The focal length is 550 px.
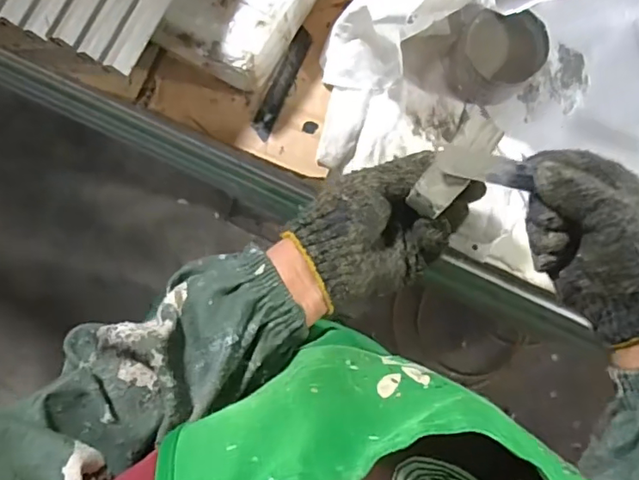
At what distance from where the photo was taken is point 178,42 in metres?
0.398

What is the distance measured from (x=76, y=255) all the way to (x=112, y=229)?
6.41 inches

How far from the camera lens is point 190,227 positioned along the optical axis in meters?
1.351

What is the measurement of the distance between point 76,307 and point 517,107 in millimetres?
1265

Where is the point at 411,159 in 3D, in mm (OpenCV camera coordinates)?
(63, -55, 371)

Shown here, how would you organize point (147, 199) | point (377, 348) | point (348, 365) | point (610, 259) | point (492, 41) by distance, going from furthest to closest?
point (147, 199)
point (377, 348)
point (492, 41)
point (610, 259)
point (348, 365)

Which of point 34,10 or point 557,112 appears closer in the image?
point 34,10

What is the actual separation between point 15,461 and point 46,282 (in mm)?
1292

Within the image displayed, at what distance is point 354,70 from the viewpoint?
42.8 centimetres

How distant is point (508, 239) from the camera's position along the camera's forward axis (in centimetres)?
43.7

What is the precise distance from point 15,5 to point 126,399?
246mm

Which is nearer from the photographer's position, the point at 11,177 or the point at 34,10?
the point at 34,10

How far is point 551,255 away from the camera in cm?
34.9

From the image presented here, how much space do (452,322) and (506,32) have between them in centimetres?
101.6

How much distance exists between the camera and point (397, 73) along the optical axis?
427mm

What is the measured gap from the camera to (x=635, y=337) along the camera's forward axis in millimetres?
322

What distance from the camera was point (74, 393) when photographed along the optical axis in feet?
0.919

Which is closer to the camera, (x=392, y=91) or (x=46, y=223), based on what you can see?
(x=392, y=91)

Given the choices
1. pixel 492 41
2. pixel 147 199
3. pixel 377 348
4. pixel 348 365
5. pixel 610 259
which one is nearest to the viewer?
pixel 348 365

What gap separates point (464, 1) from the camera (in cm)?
36.9

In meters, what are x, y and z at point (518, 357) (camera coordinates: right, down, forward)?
(0.487, 0.288, 1.335)

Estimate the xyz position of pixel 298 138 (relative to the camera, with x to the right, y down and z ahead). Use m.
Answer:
(-0.016, -0.080, 0.435)

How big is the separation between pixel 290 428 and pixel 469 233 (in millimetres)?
280
